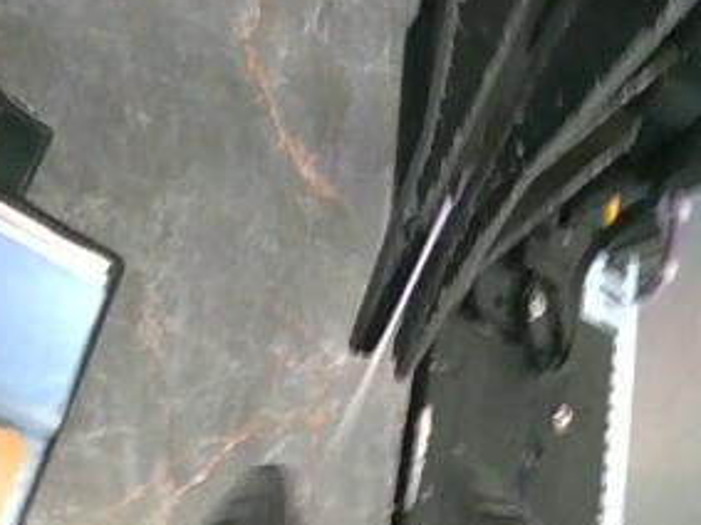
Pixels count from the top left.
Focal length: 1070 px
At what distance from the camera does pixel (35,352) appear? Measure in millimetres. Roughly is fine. 359 millimeters
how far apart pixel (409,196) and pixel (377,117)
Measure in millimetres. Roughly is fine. 330 millimeters
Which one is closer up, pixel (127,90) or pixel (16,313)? Pixel (16,313)
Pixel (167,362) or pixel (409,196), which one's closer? Pixel (409,196)
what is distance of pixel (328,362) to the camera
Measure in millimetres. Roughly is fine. 441 millimeters
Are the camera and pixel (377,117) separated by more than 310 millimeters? Yep
